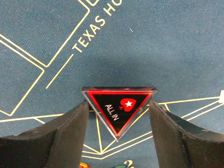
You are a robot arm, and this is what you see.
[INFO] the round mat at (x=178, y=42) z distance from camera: 13.2 cm
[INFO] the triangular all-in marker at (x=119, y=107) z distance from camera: 14.5 cm
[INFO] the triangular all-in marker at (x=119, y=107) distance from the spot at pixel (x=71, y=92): 4.7 cm
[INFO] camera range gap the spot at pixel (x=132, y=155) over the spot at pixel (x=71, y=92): 4.0 cm
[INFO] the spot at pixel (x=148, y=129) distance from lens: 17.0 cm
